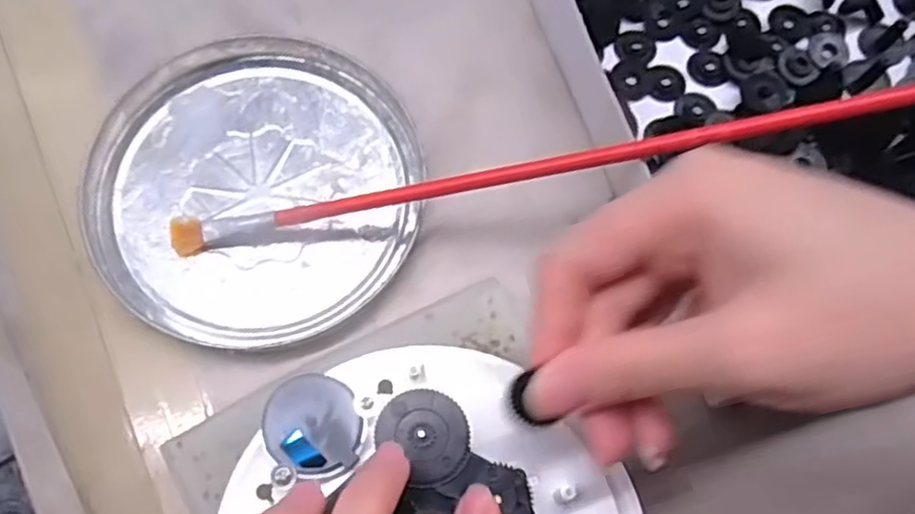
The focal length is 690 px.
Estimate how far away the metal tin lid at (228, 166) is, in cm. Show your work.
Edge pixels: (83, 177), (424, 177)
Actual size ≈ 13.4 cm
Size in the image = 424 − 83 = 341 px
Depth = focal length × actual size / size in the image = 690 × 13.4 / 341 = 27.1 cm
